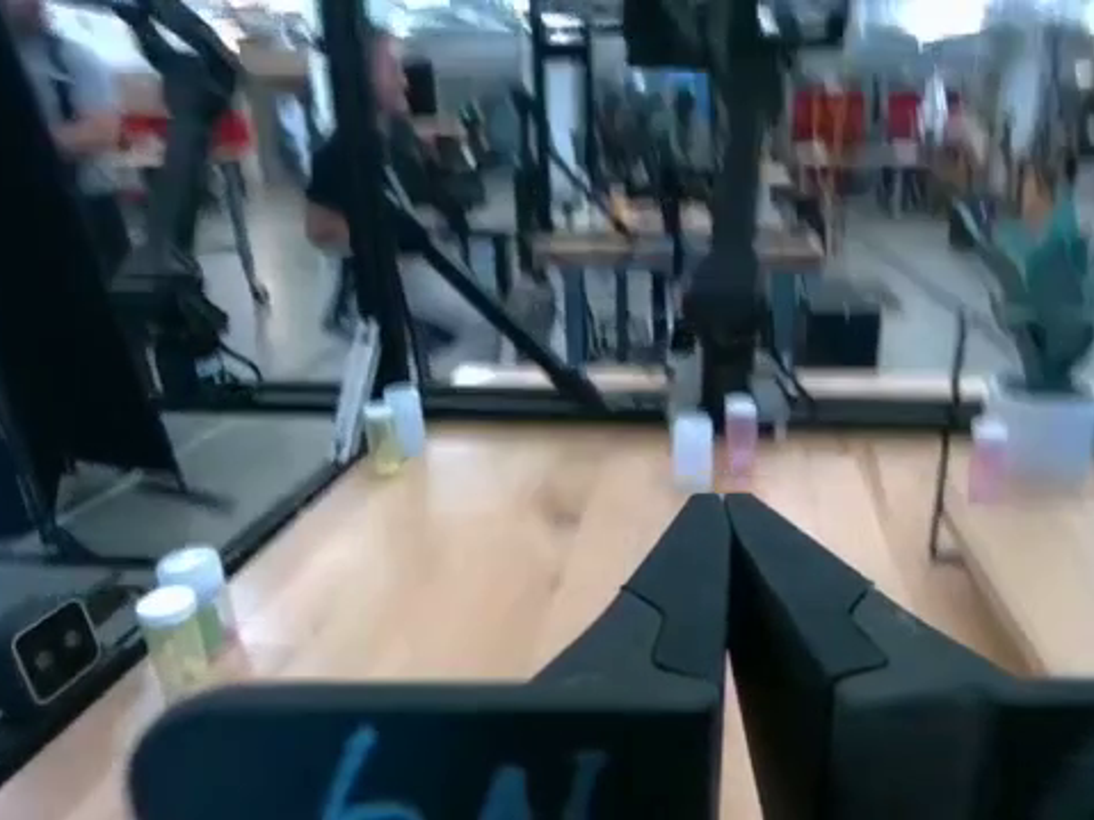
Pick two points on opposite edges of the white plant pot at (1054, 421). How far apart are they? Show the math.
Physical span ≈ 8.2 cm
Edge pixels: (1042, 485), (1044, 395)
Apparent span = √((1044 − 1042)² + (485 − 395)²) = 90 px
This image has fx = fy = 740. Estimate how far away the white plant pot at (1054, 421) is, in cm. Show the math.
Depth = focal length × physical span ÷ apparent span = 740 × 8.2 ÷ 90 = 67.4 cm
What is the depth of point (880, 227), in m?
3.989
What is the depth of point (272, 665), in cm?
43.8
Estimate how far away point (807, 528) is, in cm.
58.7
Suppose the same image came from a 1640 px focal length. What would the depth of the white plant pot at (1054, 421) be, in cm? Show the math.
Depth = focal length × physical span ÷ apparent span = 1640 × 8.2 ÷ 90 = 149.4 cm
